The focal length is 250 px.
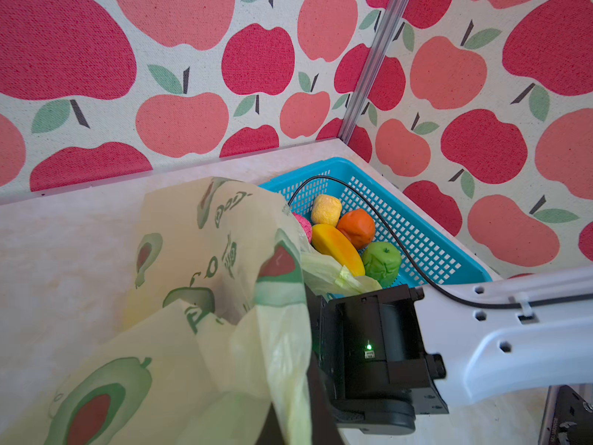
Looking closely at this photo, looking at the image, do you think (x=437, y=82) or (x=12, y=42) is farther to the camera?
(x=437, y=82)

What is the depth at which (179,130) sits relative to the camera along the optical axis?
1.710 ft

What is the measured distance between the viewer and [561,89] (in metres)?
0.466

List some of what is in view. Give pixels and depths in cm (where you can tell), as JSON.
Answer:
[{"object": "turquoise perforated basket", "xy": [430, 247], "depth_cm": 45.2}, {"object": "yellow-green plastic bag", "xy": [199, 250]}]

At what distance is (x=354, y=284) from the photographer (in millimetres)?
230

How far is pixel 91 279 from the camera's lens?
1.131 ft

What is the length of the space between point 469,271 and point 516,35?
18.33 inches

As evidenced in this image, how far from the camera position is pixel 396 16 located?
639 mm

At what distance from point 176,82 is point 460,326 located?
54.0cm

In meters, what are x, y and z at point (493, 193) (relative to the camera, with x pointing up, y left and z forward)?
(0.068, -0.484, 0.602)

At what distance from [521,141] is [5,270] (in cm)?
91.8

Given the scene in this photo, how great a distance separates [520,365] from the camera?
0.140 metres

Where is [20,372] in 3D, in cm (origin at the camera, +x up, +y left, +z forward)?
(-14.7, 29.0, 26.8)

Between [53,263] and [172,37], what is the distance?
0.371 m

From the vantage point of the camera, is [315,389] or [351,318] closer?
[315,389]

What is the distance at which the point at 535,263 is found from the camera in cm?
57.7

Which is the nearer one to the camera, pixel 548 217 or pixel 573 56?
pixel 573 56

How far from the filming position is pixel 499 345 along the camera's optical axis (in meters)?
0.147
